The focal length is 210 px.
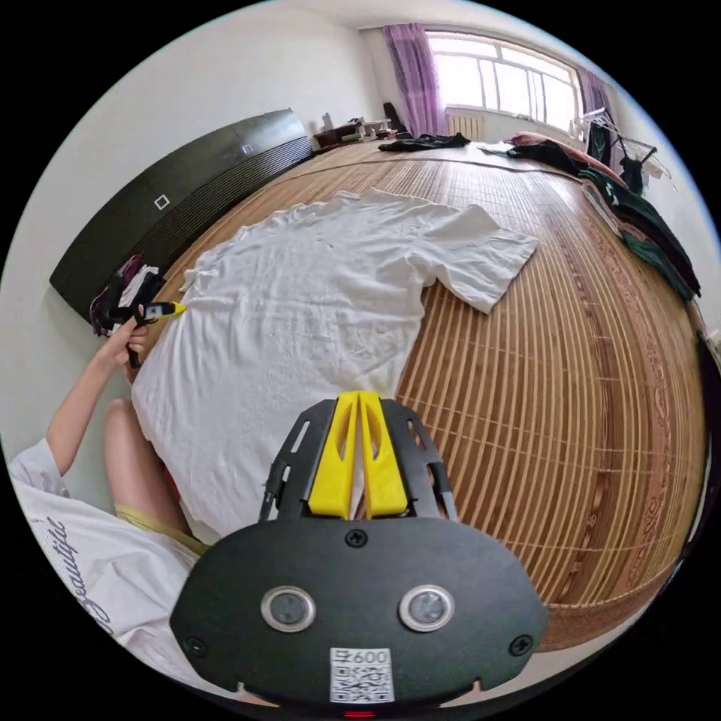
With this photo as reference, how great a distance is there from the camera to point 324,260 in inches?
12.14

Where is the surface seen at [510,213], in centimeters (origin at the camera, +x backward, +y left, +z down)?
(-29.1, -31.2, -31.5)

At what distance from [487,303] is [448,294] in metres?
0.046

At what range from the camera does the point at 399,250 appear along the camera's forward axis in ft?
0.908

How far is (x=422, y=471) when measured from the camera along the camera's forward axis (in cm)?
6.7

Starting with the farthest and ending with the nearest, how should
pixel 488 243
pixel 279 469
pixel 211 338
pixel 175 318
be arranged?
pixel 175 318, pixel 211 338, pixel 488 243, pixel 279 469

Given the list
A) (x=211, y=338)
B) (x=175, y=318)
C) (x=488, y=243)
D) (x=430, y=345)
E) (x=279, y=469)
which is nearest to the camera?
(x=279, y=469)

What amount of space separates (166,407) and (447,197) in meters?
0.681

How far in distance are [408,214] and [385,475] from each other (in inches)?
16.44

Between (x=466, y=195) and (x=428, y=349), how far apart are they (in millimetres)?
435

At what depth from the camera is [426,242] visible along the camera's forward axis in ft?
0.892

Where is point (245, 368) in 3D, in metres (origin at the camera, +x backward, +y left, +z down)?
(-0.251, 0.141, -0.002)

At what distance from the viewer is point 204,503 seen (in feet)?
0.590

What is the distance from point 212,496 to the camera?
0.182 meters

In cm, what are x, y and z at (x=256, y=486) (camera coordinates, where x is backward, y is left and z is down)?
(-17.7, 9.8, 11.4)

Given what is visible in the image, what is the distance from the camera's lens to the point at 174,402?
0.262m

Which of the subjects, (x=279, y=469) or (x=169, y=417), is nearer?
(x=279, y=469)

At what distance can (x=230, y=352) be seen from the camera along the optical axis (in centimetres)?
27.2

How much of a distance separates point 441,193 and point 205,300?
56.9 centimetres

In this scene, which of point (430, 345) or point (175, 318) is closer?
point (430, 345)

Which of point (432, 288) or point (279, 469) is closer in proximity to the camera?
point (279, 469)

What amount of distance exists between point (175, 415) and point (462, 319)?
0.409 meters

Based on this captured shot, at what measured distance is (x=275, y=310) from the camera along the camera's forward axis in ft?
0.929
